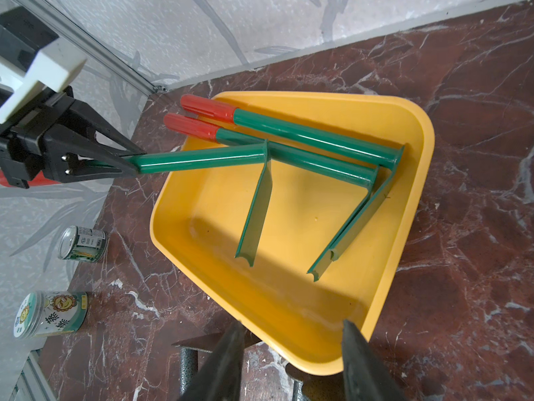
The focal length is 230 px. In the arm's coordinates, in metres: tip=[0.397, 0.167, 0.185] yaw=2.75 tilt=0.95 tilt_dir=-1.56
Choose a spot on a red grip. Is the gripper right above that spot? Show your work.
Red grip: pixel (214, 109)
Where the gripper would land: (371, 312)
Offset right in the picture ~ -0.179 m
Offset up in the picture ~ 0.256 m
Picture right, in the arm's axes = (cos(yaw), sin(yaw)) = (cos(2.75), sin(2.75)) = (-0.924, 0.382)
Picture up, in the arm's axes = (-sin(yaw), cos(yaw)) = (-0.382, -0.924)
Move = offset right * picture right + offset up * picture up = -0.179 * (-0.924, 0.382) + 0.256 * (-0.382, -0.924) = (0.068, -0.305) m
New position = tip + move = (0.397, 0.167) + (0.068, -0.305) = (0.465, -0.138) m
Distance to move = sqrt(0.068**2 + (-0.305)**2) = 0.312 m
Lined up (within 0.02 m)? 0.312 >= 0.02, so no
